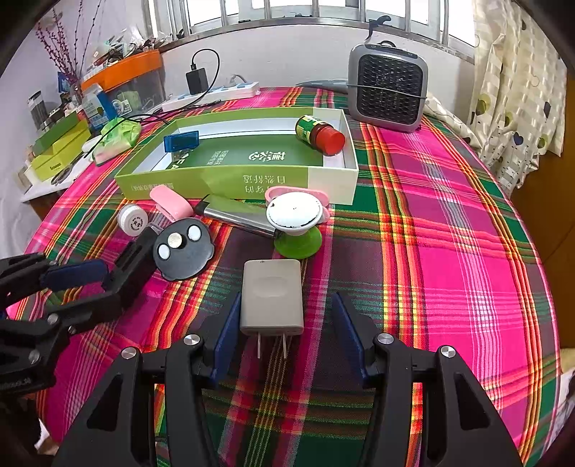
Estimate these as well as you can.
> Can you tell how far the spot at pixel (215, 289) is from the camera? [centimeters] Round it.
13 centimetres
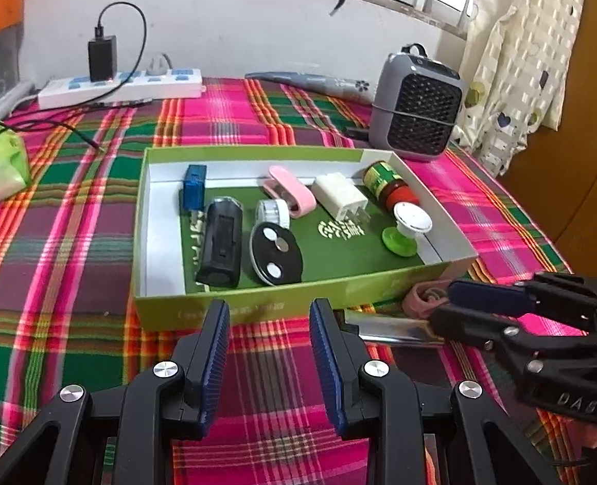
> Can you tell how far the spot at pixel (277, 19) is from the camera? [centimeters] Round it.
54 centimetres
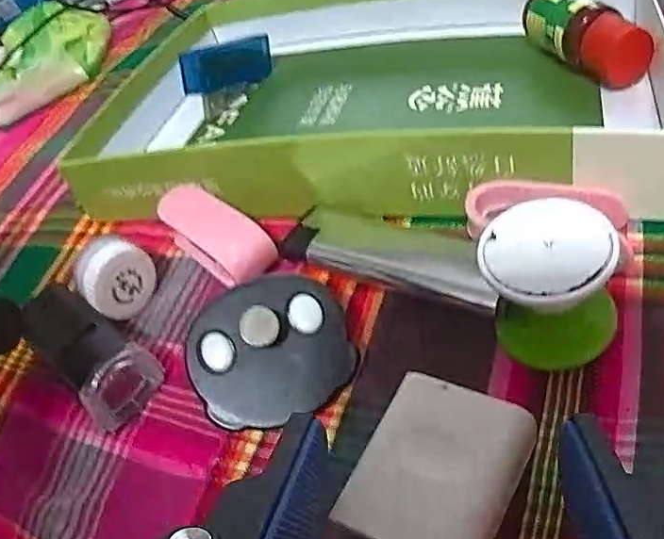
> Can you tell how far the spot at pixel (40, 285) is from the camera? [centimeters] Round it.
24 centimetres
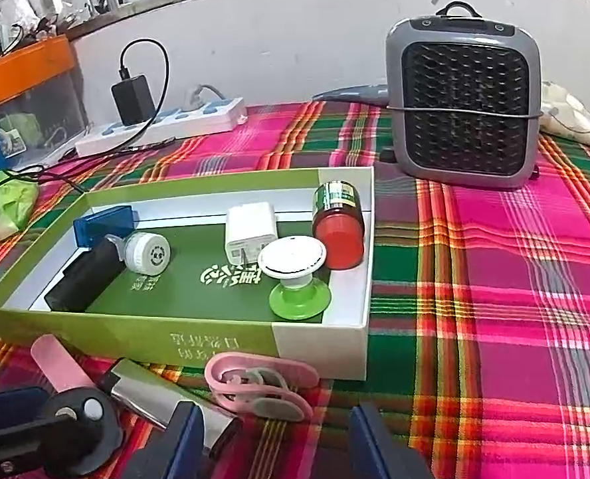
> Can you tell how far the spot at pixel (282, 119) is from the camera? [centimeters] Round it.
51 centimetres
